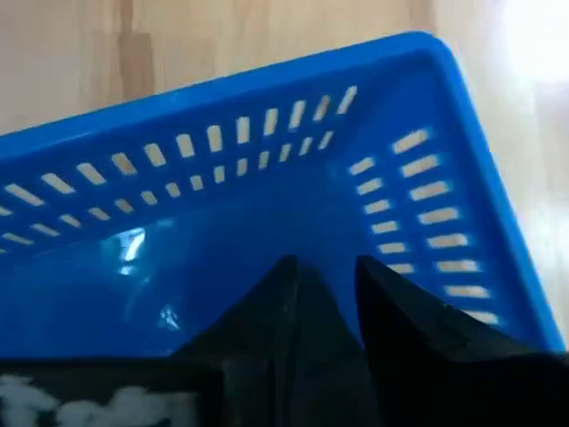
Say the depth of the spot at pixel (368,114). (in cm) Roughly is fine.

about 11 cm

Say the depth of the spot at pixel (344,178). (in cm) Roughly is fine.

about 14 cm

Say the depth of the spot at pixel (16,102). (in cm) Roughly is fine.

about 12 cm

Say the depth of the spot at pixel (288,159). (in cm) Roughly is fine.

about 13 cm

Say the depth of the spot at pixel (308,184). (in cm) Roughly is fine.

about 13 cm

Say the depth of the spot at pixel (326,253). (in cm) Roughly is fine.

about 13 cm

